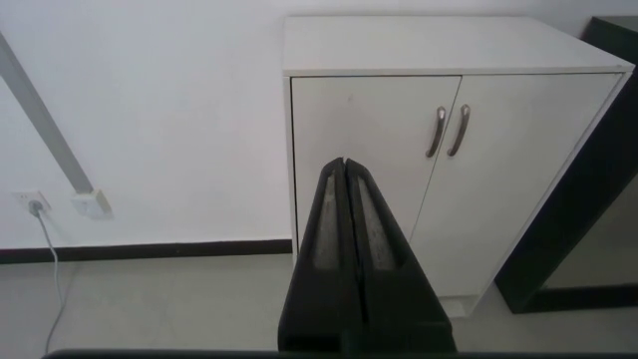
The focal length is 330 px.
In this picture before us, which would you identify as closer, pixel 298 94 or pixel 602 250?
pixel 298 94

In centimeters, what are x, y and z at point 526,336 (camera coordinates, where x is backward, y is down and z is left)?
(-95.5, 45.3, -61.5)

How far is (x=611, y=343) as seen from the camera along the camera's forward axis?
948mm

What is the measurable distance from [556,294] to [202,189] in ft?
3.526

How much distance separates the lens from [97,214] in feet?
3.087

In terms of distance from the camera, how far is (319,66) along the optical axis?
435mm

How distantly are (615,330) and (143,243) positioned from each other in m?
1.477

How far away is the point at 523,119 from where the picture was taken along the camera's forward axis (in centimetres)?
51.4

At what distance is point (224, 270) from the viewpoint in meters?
1.070

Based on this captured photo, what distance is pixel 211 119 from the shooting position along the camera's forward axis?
781 millimetres

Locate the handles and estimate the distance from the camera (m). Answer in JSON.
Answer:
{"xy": [439, 132], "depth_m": 0.503}

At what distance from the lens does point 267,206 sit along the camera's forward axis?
3.226 feet

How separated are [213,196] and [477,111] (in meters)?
0.719

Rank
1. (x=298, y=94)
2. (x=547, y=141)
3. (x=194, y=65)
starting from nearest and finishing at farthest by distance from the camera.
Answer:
(x=298, y=94), (x=547, y=141), (x=194, y=65)

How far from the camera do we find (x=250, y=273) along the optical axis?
3.497ft

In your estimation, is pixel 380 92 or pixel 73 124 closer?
pixel 380 92

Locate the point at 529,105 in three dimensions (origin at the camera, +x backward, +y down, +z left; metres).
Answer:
(-0.498, -0.118, -0.324)

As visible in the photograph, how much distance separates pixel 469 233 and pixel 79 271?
117.6cm
